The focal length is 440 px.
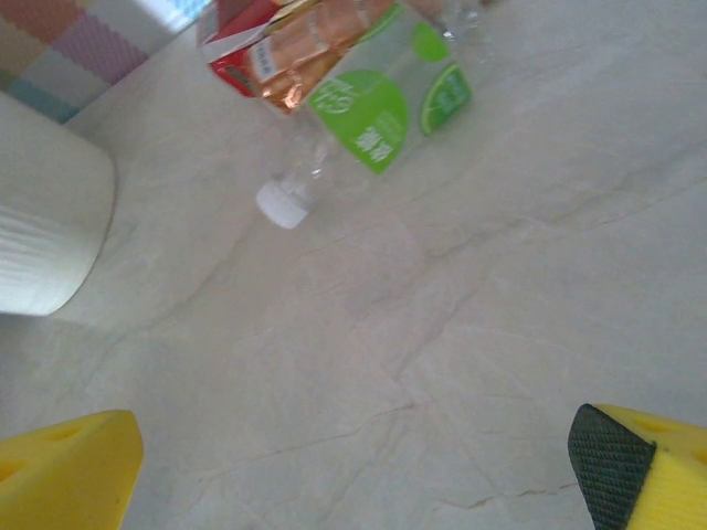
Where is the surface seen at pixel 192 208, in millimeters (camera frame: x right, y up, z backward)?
(-141, 53, -394)

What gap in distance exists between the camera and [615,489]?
7.8 cm

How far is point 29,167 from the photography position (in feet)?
1.35

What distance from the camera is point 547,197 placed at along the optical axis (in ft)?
0.71

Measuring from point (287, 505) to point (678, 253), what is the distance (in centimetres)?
24.0

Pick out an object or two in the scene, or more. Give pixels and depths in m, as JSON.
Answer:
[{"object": "green-labelled bottle", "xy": [376, 126], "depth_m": 0.233}, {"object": "white cap", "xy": [284, 205], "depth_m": 0.268}]

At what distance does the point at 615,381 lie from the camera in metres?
0.18

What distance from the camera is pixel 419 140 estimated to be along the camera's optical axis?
25.8 cm

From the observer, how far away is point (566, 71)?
229mm

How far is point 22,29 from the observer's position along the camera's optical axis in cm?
50.6

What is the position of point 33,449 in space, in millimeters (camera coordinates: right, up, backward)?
(-53, -31, -72)

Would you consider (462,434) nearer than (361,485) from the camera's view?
Yes

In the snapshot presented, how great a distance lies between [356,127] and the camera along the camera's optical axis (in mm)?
232

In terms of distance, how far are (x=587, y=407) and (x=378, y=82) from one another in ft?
0.62

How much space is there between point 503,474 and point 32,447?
0.608 ft

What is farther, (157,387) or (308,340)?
(157,387)

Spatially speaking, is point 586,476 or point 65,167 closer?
point 586,476

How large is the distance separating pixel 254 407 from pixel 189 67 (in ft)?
1.24
